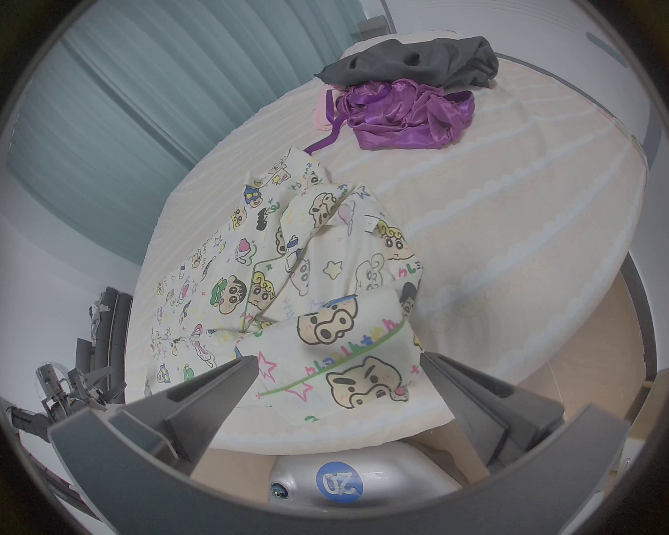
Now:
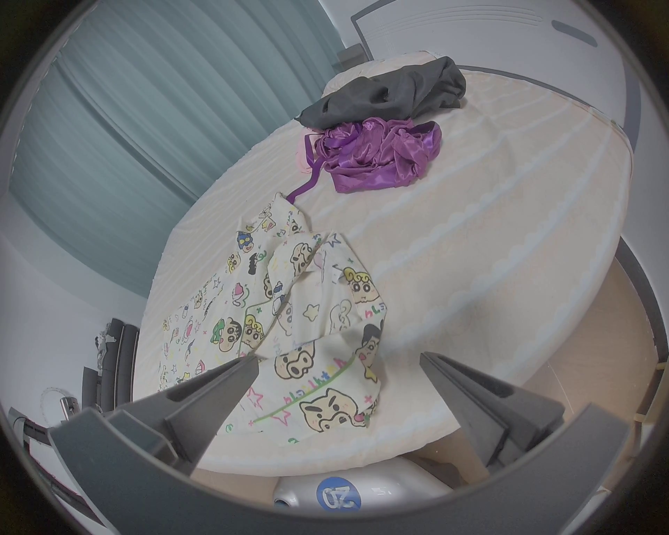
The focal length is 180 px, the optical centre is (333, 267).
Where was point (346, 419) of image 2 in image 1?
[385, 393]
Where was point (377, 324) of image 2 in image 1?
[415, 283]
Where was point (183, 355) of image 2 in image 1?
[177, 317]
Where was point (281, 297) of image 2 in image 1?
[297, 251]
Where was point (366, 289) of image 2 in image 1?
[398, 247]
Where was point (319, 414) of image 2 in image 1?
[351, 387]
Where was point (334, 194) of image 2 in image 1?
[357, 151]
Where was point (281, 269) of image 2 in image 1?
[297, 222]
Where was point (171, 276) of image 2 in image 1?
[168, 239]
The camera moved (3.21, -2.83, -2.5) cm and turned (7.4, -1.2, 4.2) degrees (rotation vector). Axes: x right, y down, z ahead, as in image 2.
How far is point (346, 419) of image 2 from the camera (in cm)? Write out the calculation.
Same point in image 1: (385, 393)
Lens distortion: too large to triangulate
Estimated depth ≈ 12.4 cm
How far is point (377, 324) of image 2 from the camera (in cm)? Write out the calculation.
Same point in image 1: (415, 283)
Lens distortion: small
With the camera's turn undone = (415, 283) rotated by (-7.4, 1.2, -4.2) degrees = (423, 301)
Shift in x = 423 - 377 = 46 px
Pixels from centre = 423 - 333 = 90 px
Depth = (focal length · move right - pixels from centre · move ahead) / shift = (180 · 3.21 - 90 · (-2.5)) / 46 = (577.8 - (-225)) / 46 = 802.8 / 46 = 17.5 cm
